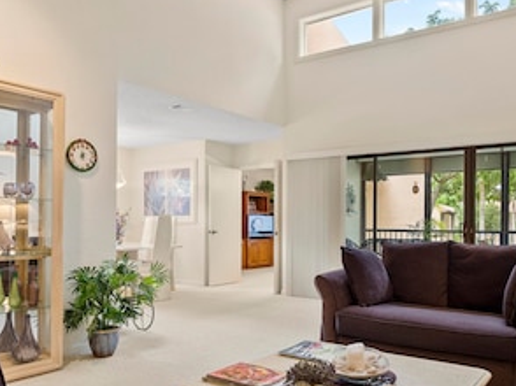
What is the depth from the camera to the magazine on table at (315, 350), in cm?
231.2
